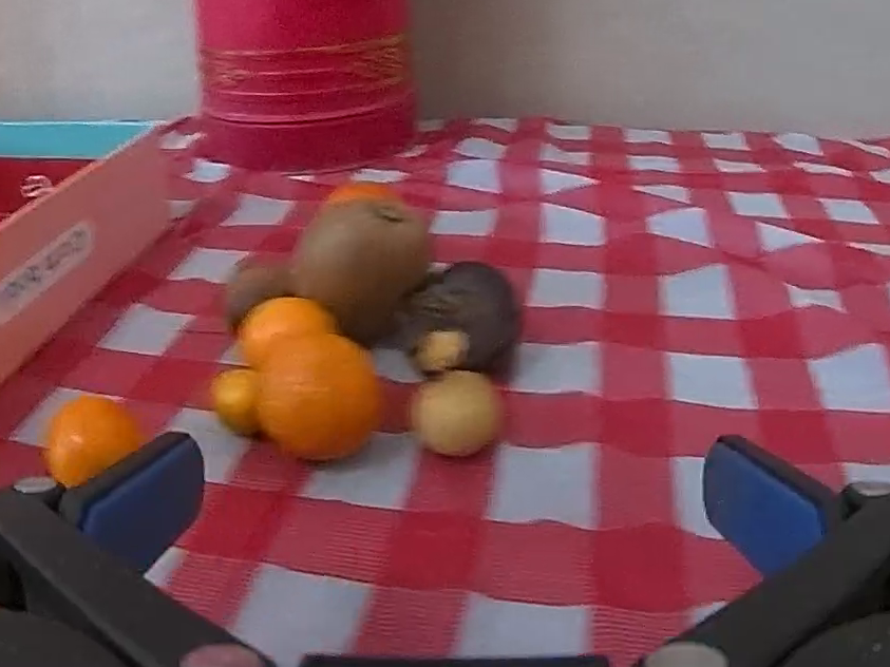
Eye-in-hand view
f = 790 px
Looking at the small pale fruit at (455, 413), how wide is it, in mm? Approximately 26 mm
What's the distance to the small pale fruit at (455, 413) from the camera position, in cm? Approximately 22.5 cm
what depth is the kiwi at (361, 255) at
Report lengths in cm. Approximately 26.8 cm
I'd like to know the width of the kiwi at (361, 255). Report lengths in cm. Approximately 4.3 cm
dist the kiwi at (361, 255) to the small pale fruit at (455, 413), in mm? Approximately 70 mm
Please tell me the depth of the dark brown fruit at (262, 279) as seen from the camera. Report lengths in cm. Approximately 28.6 cm
